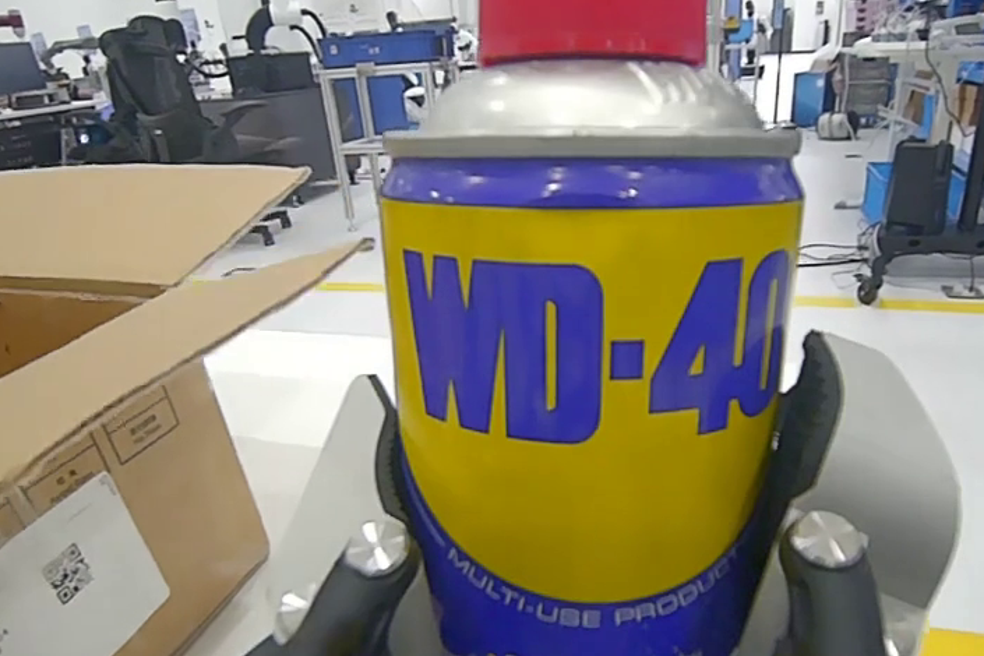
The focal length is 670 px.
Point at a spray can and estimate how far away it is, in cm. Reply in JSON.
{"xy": [591, 215], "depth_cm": 7.6}
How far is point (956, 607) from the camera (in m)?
1.08
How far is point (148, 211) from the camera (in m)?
0.36
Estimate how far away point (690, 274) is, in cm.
8.0
